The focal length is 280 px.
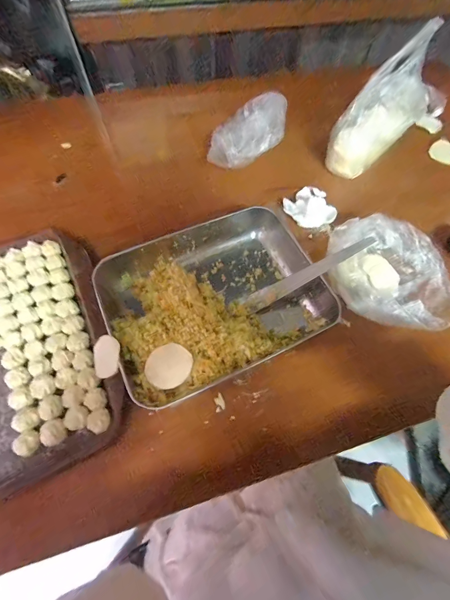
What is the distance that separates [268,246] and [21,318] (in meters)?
0.331

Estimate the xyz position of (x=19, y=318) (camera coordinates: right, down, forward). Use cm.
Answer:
(-24.9, 2.2, 33.5)

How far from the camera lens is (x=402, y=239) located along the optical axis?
0.392 meters

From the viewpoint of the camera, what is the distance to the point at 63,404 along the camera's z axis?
0.293 metres

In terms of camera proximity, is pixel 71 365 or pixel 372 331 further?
pixel 372 331

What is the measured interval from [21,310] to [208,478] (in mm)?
295

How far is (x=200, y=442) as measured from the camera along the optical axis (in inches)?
11.72

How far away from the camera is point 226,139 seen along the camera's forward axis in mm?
449

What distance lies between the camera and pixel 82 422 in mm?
284

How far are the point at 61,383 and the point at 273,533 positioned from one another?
33.7cm

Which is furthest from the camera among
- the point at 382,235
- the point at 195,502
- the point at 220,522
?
the point at 220,522

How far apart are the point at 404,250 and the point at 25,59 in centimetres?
95.0

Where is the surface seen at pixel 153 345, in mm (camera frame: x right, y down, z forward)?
(-75, 48, 292)

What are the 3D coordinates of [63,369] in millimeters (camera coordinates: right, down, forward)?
(-179, 77, 307)

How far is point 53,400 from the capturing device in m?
0.293

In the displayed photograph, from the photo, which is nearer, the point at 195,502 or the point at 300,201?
the point at 195,502

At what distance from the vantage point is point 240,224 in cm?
41.2

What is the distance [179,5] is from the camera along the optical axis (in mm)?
592

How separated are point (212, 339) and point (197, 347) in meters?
0.018

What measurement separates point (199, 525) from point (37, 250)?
491 mm

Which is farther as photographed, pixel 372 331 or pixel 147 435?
pixel 372 331

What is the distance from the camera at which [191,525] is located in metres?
0.453

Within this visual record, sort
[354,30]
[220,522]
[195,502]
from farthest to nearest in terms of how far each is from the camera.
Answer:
[354,30]
[220,522]
[195,502]
